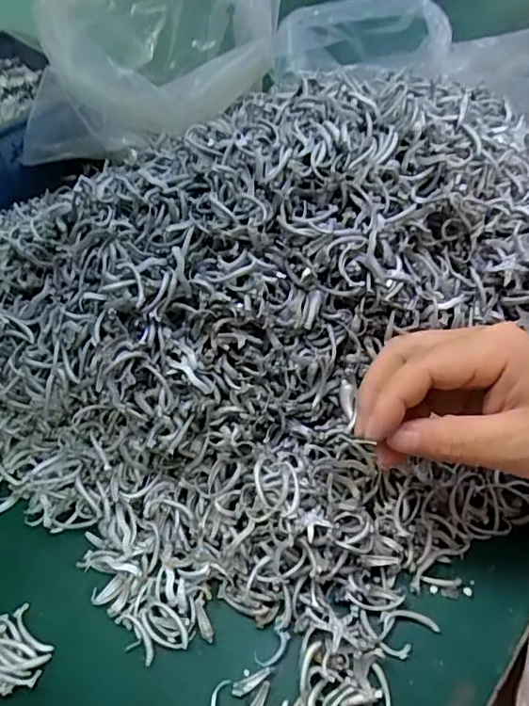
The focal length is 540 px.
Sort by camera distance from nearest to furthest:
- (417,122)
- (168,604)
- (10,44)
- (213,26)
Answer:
(168,604) → (417,122) → (213,26) → (10,44)

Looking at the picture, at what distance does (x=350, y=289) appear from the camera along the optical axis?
1.024ft

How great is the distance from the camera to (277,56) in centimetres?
53.5

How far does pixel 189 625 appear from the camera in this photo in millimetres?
287

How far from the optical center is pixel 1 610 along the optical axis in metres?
0.299

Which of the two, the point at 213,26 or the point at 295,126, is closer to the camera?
the point at 295,126

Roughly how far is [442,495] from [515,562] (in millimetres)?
51

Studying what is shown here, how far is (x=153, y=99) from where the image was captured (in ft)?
1.306

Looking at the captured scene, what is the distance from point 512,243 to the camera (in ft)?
1.105

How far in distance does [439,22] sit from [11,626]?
1.814 feet

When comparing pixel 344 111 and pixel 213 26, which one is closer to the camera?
pixel 344 111

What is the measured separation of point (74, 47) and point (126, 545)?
1.116 ft

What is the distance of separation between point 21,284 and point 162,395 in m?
0.130

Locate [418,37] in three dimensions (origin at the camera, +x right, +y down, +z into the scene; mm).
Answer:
(144, -295, 501)

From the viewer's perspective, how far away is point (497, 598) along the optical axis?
29.3cm

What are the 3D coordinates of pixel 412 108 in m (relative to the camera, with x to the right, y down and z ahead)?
(0.092, -0.152, 0.334)

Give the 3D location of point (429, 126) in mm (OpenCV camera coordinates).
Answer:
(100, -138, 326)

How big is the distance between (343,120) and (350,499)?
0.756ft

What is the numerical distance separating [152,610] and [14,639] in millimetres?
73

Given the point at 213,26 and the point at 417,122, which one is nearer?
the point at 417,122

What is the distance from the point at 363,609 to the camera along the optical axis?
11.32 inches

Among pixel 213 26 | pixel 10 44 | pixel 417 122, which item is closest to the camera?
pixel 417 122

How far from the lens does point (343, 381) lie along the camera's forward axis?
0.320 meters
